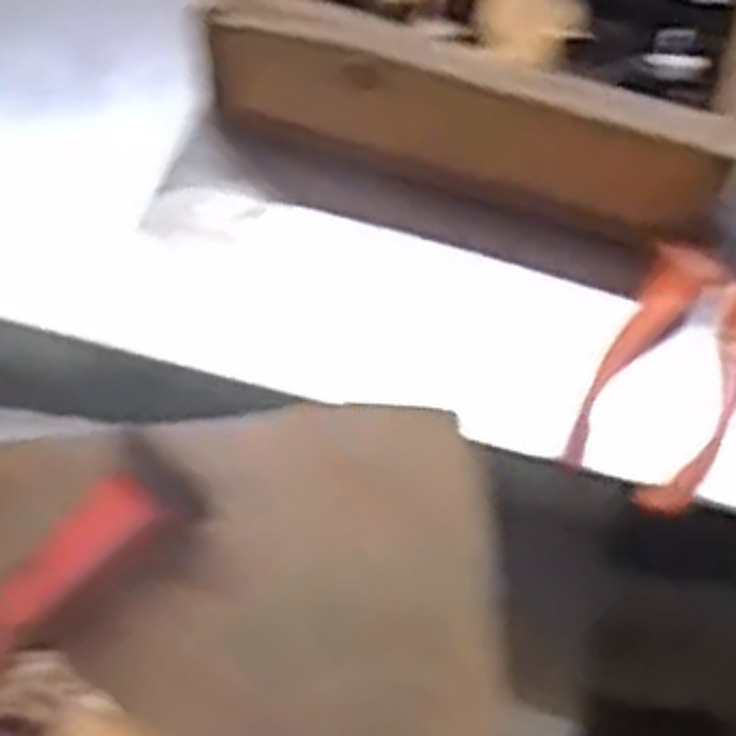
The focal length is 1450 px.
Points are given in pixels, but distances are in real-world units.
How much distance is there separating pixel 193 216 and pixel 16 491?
0.424 ft

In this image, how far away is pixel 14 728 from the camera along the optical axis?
1.197ft

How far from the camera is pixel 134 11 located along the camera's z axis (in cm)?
56.4

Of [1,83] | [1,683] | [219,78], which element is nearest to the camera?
[1,683]

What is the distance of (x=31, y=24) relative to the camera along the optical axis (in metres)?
0.550

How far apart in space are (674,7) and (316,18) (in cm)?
13.5

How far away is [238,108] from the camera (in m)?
0.501

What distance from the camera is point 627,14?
1.671ft

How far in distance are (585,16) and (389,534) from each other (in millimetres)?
212

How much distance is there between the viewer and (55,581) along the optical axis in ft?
1.228

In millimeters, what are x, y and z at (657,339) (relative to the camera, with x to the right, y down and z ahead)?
(96, -9, 485)

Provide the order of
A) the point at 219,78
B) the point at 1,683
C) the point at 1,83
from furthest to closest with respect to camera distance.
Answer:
1. the point at 1,83
2. the point at 219,78
3. the point at 1,683

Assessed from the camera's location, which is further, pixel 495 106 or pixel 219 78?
pixel 495 106

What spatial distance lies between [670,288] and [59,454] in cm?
20.4

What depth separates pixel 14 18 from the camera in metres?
0.546

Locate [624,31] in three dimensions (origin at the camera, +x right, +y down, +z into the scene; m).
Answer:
(0.088, -0.116, 0.500)

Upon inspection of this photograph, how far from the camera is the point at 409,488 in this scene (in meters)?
0.410

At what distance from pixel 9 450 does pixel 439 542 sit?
12.6 cm

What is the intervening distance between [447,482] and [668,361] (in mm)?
118

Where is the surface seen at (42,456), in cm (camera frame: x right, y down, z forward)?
(-9.3, 2.5, 40.9)

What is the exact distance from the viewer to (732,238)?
0.489m

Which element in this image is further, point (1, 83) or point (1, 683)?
point (1, 83)
